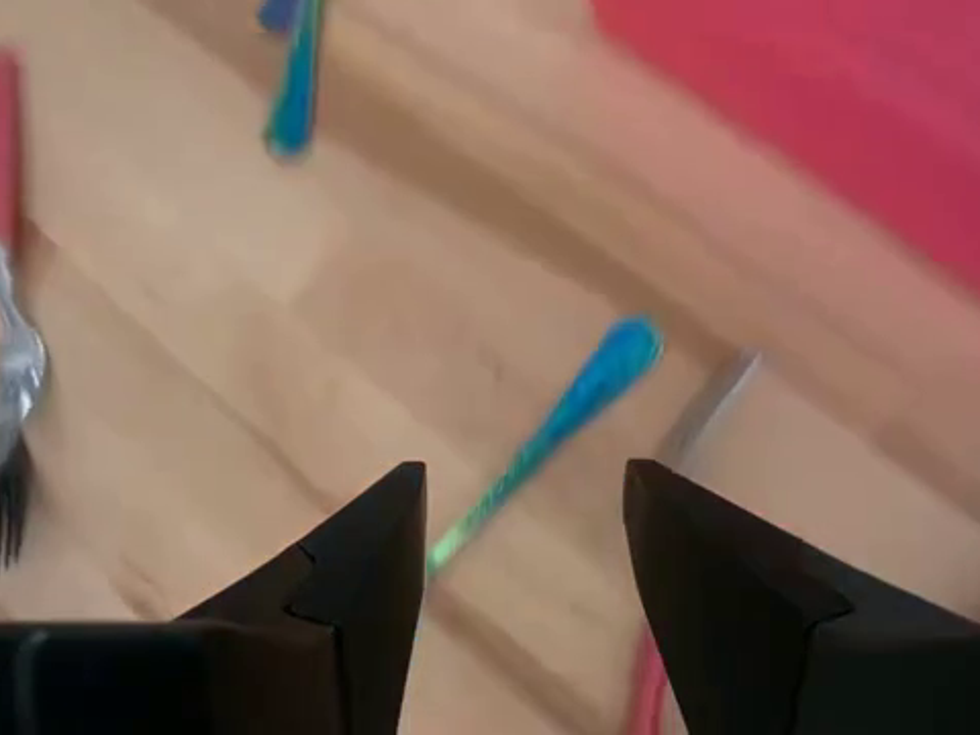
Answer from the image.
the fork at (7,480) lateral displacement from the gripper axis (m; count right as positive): -0.21
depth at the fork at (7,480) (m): 0.28
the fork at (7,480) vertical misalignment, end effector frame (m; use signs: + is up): -0.09
